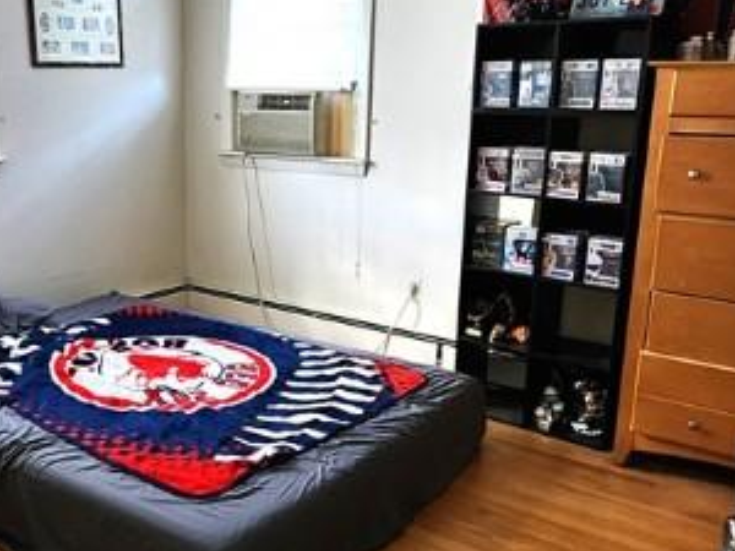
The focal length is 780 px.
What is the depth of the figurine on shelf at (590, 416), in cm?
321.5
